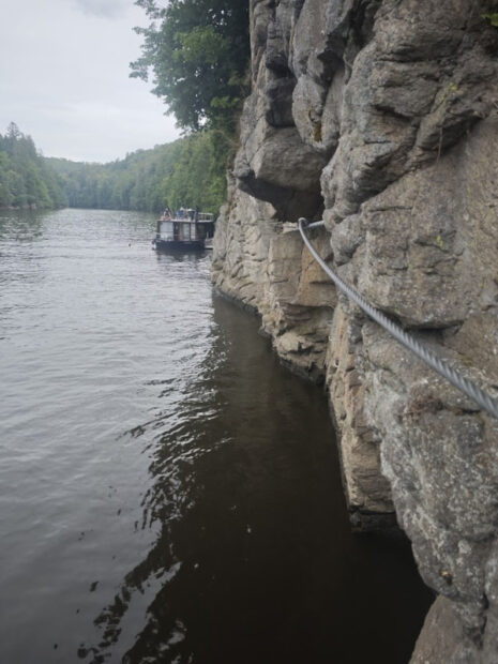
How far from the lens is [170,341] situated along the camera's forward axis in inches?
607

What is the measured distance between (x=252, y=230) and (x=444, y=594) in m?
16.0

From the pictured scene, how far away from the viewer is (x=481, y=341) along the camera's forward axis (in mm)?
3061

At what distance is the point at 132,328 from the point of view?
16.6m

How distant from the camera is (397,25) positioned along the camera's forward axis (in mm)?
3389

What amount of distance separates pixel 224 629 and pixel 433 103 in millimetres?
5644

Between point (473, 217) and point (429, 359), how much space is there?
109 centimetres

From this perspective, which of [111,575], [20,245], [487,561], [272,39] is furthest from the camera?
[20,245]

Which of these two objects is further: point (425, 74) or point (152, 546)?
point (152, 546)

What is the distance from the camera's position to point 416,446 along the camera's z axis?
133 inches

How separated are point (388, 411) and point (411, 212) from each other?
1.64m

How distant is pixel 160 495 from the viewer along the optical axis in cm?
758

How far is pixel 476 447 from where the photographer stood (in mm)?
2871

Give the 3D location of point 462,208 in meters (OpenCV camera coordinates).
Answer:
(1.52, -0.88, 3.29)

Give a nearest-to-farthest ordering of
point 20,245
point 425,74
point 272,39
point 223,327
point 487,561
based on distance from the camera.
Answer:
1. point 487,561
2. point 425,74
3. point 272,39
4. point 223,327
5. point 20,245

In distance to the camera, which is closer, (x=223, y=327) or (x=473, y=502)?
(x=473, y=502)

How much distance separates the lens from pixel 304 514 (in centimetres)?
713

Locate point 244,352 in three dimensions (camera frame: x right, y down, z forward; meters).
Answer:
(-0.14, 0.66, 14.55)

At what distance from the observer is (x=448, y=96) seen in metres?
3.24

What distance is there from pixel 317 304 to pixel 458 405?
8.42 m

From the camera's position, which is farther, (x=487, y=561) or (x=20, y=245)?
(x=20, y=245)

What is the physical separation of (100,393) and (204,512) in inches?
201

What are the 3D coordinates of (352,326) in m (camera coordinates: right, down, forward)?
(1.15, -0.07, 5.11)
